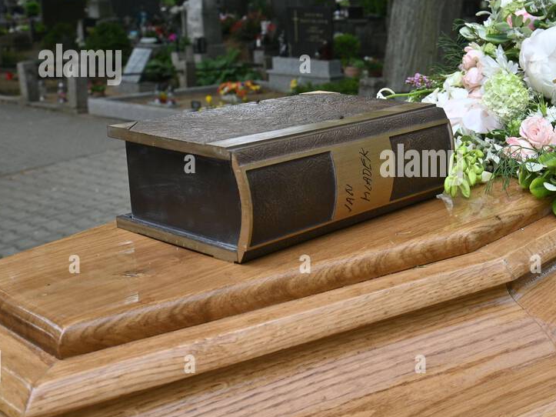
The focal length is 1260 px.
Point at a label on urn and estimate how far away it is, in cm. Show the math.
Position in the image: (361, 177)
Opposite edges: (352, 215), (370, 137)
Size in the image = √((370 - 352)² + (215 - 137)²) = 80 px
True size ≈ 9.1 cm
Distance = focal length · true size / size in the image = 1260 · 9.1 / 80 = 143.3 cm
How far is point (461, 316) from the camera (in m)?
1.377
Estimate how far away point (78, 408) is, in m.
1.206
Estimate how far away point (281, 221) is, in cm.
135.3
